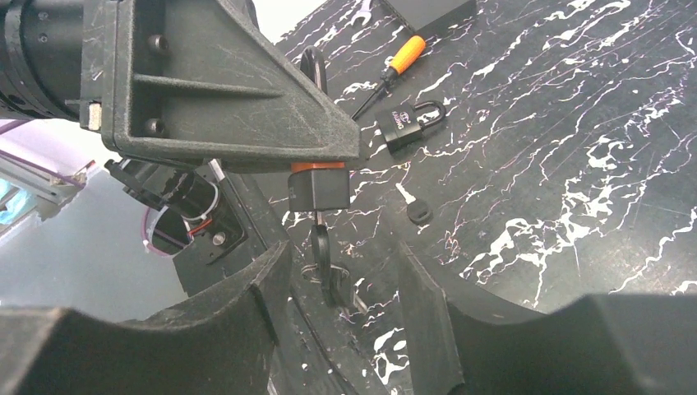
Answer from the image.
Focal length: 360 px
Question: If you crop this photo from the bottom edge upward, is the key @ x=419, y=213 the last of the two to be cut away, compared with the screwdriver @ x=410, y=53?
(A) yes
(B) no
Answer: (B)

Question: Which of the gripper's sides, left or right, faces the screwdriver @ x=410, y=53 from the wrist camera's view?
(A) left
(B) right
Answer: (B)

